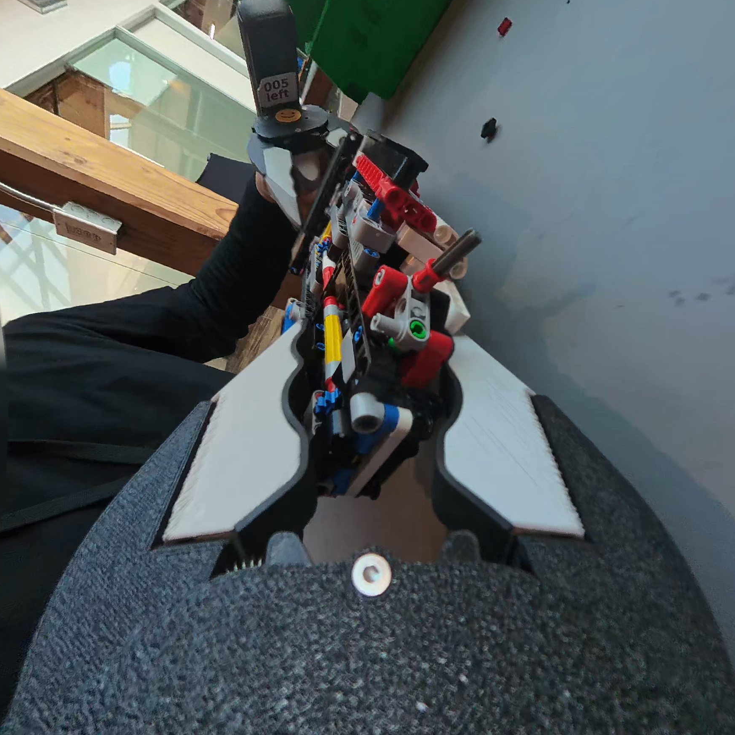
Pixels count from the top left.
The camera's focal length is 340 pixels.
Query: Does the spot at pixel <675, 250> appear closer to the camera than the spot at pixel <350, 183> in this picture?
Result: yes
Query: distance between the spot at pixel <248, 484> and the spot at pixel <641, 234>? In inches, please. No need to be exact. Answer in a sentence.
Result: The vector from the spot at pixel <248, 484> to the spot at pixel <641, 234> has a length of 5 in.
Query: Which one is closer to the lens, the spot at pixel <641, 234> or the spot at pixel <248, 484>, in this image? Answer in a sentence.
Result: Comparing how far the spot at pixel <641, 234> and the spot at pixel <248, 484> are from the camera, the nearer is the spot at pixel <248, 484>.
Query: How much distance separates the camera from the spot at pixel <58, 581>? In inches, please. No need to be exact. Answer in a sentence.
Result: Along the camera's viewing axis, the spot at pixel <58, 581> is 11 in out.
Query: What's the z-distance of the spot at pixel <320, 50> from the camera? In inches, please. No need to be exact. Answer in a sentence.
Result: In this image, the depth of the spot at pixel <320, 50> is roughly 14 in.
Query: What's the depth of the spot at pixel <286, 206> in this frame? In inches, please. No need to be exact. Tell me briefly.
Result: The depth of the spot at pixel <286, 206> is 11 in.
